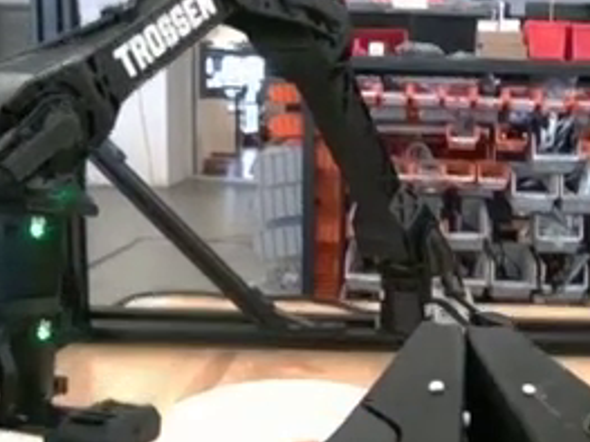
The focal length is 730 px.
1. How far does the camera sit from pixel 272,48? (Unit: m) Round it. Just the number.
0.59
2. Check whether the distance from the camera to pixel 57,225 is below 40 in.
yes
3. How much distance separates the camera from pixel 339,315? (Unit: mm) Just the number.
829
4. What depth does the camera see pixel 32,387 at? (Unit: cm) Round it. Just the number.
42
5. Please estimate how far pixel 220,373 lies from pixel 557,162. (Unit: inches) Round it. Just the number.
68
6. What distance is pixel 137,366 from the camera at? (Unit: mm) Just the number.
741
